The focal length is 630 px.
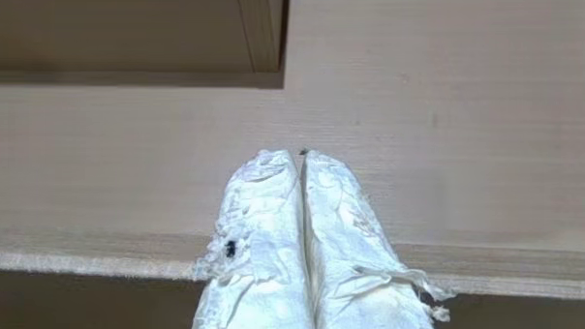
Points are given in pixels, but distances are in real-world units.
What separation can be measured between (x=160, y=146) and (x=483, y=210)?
0.219 meters

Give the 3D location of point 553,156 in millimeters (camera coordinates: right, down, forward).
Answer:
(165, -4, 419)

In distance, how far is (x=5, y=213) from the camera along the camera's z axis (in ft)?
1.396

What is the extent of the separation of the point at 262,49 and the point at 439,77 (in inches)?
4.82

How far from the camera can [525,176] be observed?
16.29 inches

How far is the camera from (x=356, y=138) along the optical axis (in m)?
0.433

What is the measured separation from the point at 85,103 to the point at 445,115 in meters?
0.254

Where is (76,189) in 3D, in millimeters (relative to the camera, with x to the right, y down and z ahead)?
(-152, 17, 429)

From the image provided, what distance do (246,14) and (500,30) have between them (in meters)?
0.182

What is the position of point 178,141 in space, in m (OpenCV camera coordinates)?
(-0.081, -0.016, 0.440)

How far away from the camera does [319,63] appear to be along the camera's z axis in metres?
0.460

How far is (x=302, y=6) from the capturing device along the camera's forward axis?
48.2cm

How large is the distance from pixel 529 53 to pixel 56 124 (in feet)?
1.099

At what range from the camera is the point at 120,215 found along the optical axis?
421 millimetres

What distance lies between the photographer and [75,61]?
1.497 feet

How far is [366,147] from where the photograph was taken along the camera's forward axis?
0.430 m

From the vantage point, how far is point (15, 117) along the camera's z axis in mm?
454

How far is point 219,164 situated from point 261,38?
89mm
